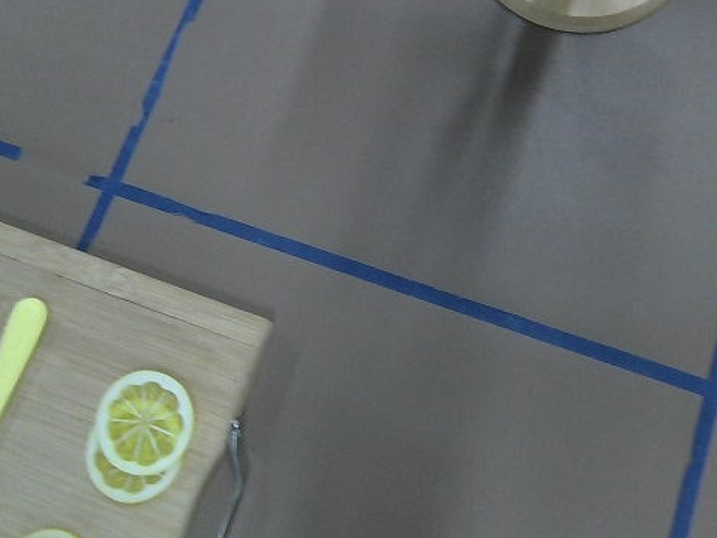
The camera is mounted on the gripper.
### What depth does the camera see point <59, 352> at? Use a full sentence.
Measured from the camera, point <59, 352> is 0.432 metres away.

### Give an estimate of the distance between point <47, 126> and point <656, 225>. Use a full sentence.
Point <47, 126> and point <656, 225> are 0.413 metres apart.

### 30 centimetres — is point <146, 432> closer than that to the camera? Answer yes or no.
No.

